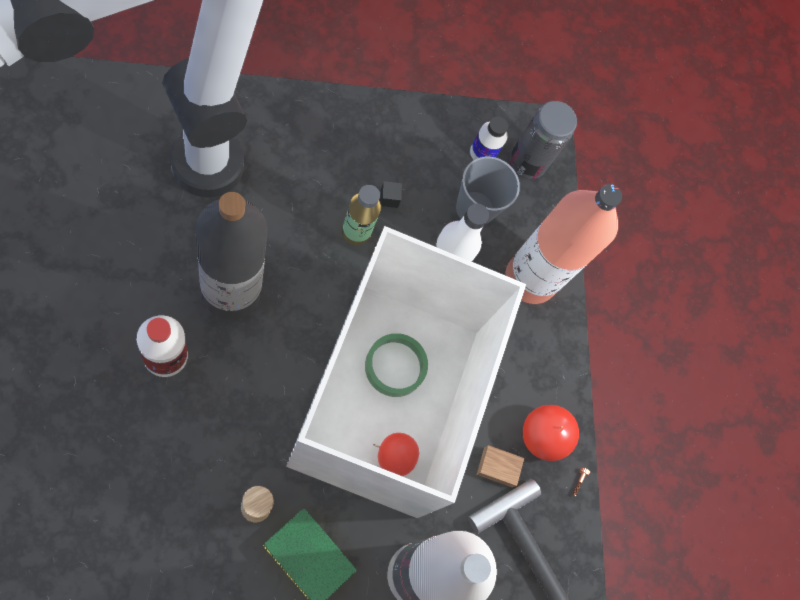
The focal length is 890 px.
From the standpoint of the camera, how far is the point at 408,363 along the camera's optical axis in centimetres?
132.4

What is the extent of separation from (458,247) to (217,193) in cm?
38.6

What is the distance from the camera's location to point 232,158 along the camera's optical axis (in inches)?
52.82

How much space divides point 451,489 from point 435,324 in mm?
341

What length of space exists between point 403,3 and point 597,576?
5.643 ft

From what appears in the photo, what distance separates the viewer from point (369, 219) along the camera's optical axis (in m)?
1.28

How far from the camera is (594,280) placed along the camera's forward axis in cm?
229.4

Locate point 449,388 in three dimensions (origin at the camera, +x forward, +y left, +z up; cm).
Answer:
(132.4, -7.4, -13.2)

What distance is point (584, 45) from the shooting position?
8.286 feet

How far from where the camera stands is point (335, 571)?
1189mm

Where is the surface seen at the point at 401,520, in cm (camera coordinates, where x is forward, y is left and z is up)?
(125.3, -0.2, -31.2)

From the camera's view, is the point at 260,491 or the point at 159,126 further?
the point at 159,126

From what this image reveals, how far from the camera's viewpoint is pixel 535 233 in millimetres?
1275

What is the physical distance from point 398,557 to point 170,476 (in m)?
0.33

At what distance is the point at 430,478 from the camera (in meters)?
1.25

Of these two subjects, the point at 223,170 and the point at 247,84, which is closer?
the point at 223,170

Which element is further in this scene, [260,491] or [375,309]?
[375,309]

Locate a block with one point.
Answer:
(390, 194)
